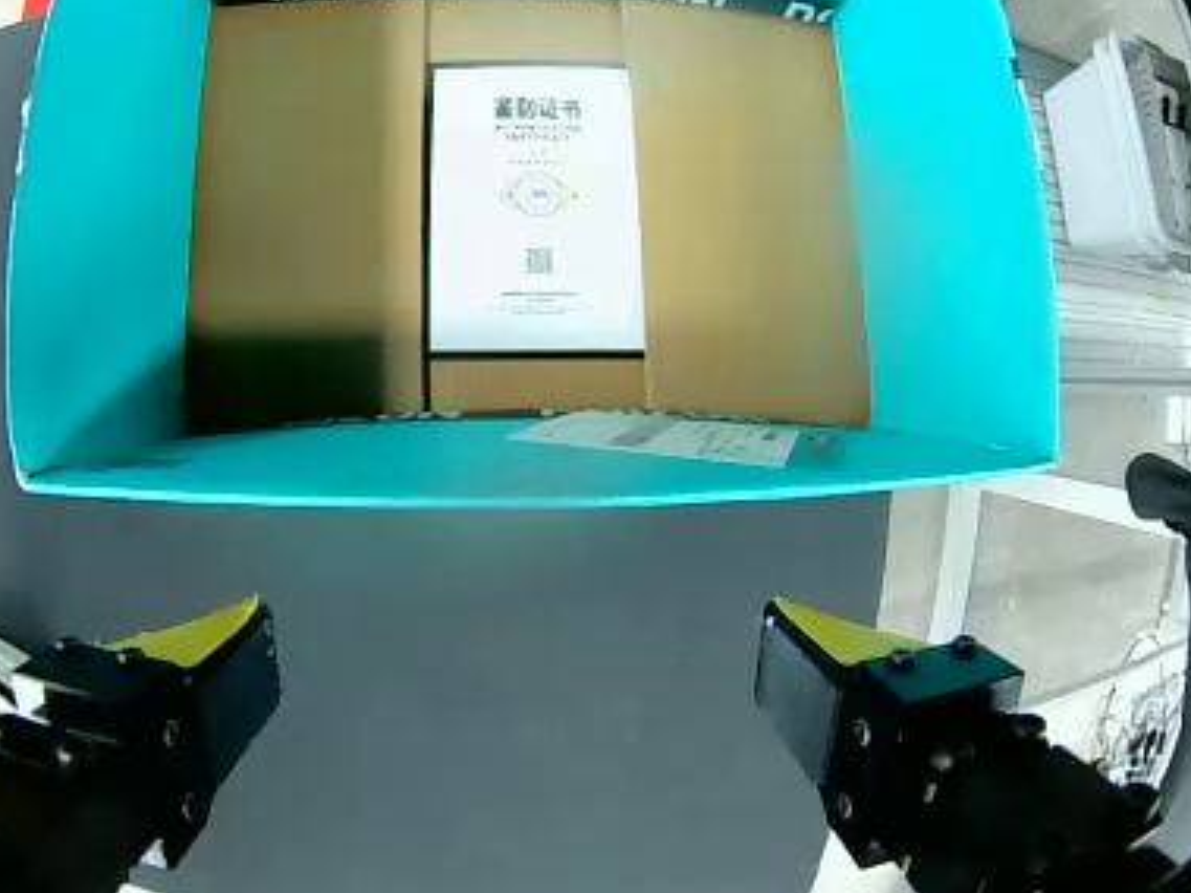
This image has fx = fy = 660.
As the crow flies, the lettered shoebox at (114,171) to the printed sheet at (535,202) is 21.8cm.
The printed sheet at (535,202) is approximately 11.4cm in width.
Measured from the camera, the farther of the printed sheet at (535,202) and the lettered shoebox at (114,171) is the printed sheet.
